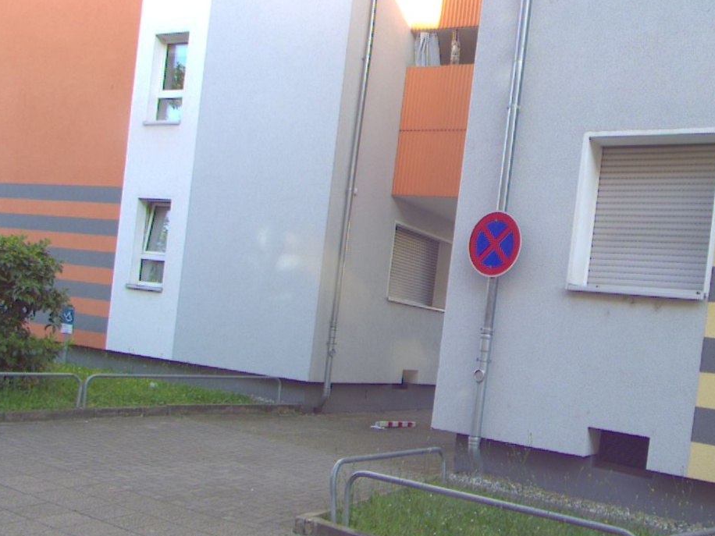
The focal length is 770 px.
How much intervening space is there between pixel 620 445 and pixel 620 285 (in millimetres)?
1391

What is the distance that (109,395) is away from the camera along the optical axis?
10.7 meters

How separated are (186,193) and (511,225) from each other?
825 centimetres

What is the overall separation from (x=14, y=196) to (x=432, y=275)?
826cm

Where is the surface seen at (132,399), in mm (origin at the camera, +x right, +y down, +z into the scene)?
(-2877, 1692, 10645)

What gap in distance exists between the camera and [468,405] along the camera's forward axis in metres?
7.27

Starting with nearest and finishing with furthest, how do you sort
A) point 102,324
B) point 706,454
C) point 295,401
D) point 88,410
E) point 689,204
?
point 706,454 → point 689,204 → point 88,410 → point 295,401 → point 102,324

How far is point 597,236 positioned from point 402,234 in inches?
305

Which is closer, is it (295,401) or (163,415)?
(163,415)

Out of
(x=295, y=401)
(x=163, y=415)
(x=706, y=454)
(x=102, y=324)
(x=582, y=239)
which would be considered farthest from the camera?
(x=102, y=324)

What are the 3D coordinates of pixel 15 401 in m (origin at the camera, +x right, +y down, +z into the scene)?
(-3.86, 1.52, 9.62)

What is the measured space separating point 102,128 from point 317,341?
6174 mm

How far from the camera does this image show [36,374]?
9.50 m

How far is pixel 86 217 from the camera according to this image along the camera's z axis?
1545 centimetres

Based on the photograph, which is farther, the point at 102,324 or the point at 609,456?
the point at 102,324

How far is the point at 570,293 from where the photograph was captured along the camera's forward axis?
6.73 meters

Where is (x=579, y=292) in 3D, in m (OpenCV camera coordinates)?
(1.97, 0.20, 6.66)

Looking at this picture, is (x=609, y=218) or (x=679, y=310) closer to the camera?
(x=679, y=310)

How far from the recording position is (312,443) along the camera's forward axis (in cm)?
942

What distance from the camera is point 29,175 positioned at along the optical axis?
652 inches

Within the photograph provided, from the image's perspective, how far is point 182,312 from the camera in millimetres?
13806

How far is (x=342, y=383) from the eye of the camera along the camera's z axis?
502 inches

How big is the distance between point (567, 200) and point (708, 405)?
2168mm
